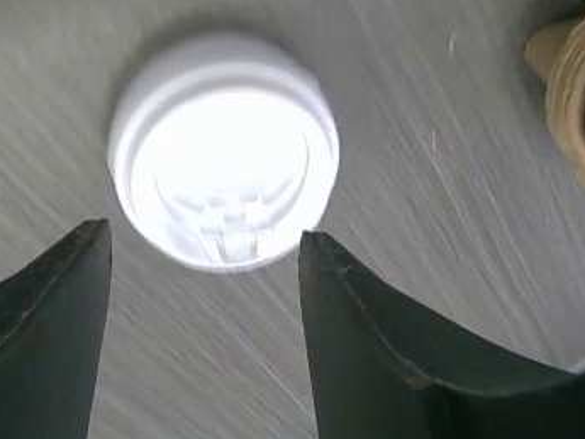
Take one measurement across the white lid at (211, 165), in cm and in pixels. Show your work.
True size ≈ 9.1 cm
Opposite edges: (143, 234), (306, 71)
Size in pixels = sqrt((306 - 143)^2 + (234 - 71)^2) = 231 px
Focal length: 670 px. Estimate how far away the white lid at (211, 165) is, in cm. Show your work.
Depth = focal length * true size / size in pixels = 670 * 9.1 / 231 = 26.4 cm
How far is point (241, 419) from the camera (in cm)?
37.6
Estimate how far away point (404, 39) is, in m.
0.29
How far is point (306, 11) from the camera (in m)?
0.27
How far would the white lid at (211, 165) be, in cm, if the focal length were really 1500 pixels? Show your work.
Depth = focal length * true size / size in pixels = 1500 * 9.1 / 231 = 59.1 cm
